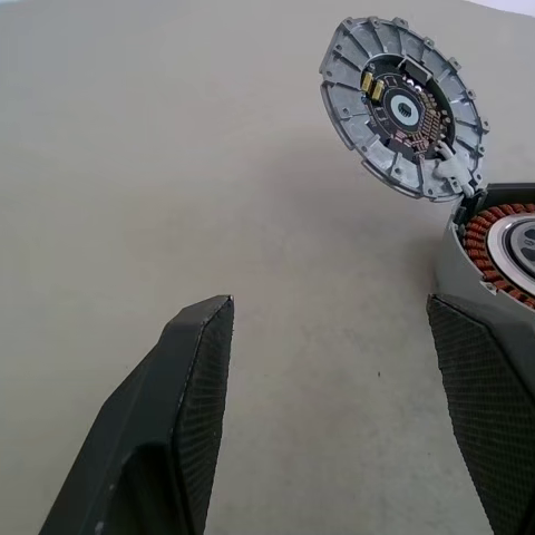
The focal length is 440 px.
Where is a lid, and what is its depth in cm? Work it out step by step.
Position in the image: (399, 103)
Opposite edges: (329, 48), (480, 169)
Span in the image = sqrt((480 - 329)**2 + (169 - 48)**2) = 193 px
True span ~ 8.5 cm
Depth = focal length * true span / span in the image = 440 * 8.5 / 193 = 19.4 cm
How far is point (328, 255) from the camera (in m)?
0.20
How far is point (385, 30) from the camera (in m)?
0.20
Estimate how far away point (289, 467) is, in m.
0.13
